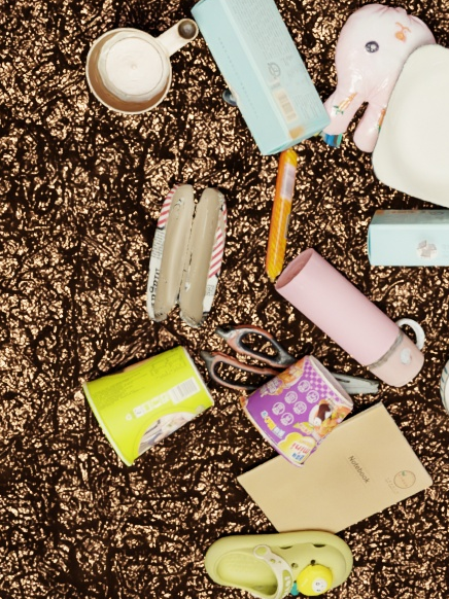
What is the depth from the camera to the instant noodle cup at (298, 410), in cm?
112.2
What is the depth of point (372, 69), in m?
1.03
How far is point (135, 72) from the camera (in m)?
0.95
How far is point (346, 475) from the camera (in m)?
1.20
